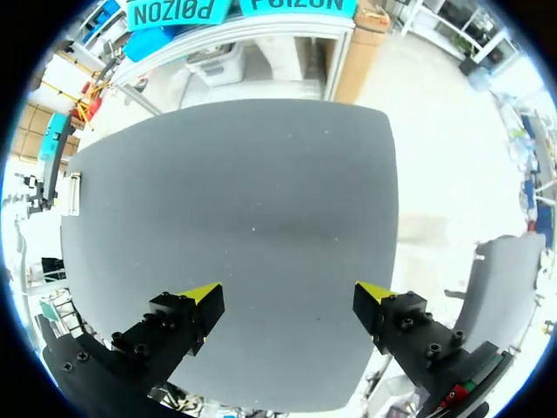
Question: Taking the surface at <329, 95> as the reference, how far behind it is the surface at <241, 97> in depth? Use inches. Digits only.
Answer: 7.5

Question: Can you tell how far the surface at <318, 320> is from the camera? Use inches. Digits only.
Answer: 10.2

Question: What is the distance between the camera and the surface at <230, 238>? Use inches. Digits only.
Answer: 10.7

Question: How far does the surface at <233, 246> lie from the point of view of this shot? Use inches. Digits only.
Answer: 10.7

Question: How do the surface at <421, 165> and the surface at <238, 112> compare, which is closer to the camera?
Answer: surface at <238, 112>

